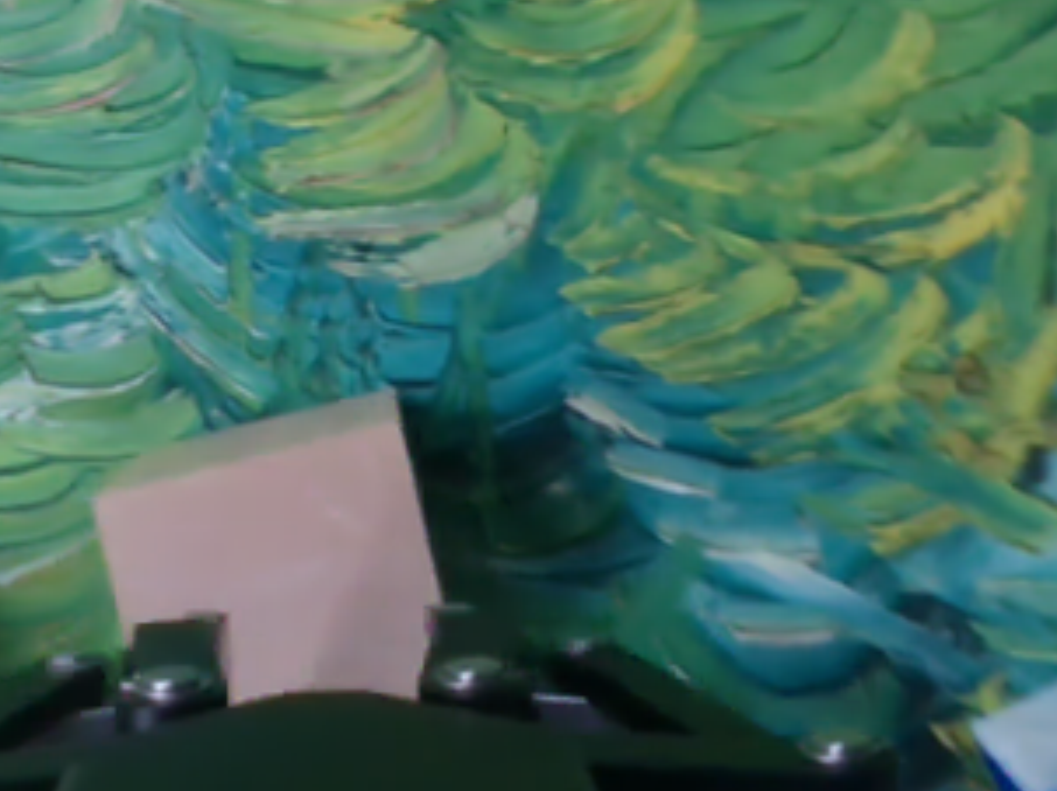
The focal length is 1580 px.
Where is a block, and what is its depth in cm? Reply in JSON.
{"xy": [257, 519], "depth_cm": 28.9}
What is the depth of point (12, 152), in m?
0.349
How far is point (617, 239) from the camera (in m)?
0.347
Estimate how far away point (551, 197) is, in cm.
34.7
